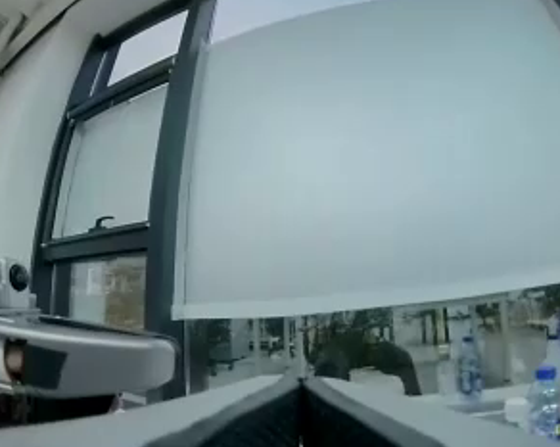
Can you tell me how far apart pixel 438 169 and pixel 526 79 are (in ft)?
1.691

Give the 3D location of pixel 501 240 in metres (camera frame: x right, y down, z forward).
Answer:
(0.633, 0.046, 0.692)

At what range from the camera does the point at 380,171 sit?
0.858 metres

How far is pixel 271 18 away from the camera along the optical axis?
47.49 inches

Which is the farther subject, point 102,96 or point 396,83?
point 102,96

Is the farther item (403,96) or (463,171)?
(403,96)

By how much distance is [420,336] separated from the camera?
2.458 ft

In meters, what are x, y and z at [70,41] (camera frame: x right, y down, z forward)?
(-1.327, -1.136, 1.440)

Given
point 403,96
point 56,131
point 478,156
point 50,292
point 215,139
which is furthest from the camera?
point 56,131

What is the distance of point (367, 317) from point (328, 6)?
1294 mm

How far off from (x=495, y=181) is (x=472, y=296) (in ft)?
1.169

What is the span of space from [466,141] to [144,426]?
39.59 inches

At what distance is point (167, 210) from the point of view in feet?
3.230

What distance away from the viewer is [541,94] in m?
0.723

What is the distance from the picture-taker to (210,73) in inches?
47.93

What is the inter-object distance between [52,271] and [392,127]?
165.3 centimetres

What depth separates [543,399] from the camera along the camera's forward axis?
34.4 centimetres

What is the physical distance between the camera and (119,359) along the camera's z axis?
0.415 feet

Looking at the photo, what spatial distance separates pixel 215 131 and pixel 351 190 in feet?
1.961

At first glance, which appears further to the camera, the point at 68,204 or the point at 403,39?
the point at 68,204

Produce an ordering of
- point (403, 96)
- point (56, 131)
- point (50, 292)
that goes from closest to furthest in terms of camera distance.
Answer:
point (403, 96) < point (50, 292) < point (56, 131)

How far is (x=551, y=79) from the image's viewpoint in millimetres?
717

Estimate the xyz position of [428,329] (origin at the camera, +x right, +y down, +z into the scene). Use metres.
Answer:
(0.430, 0.308, 0.745)
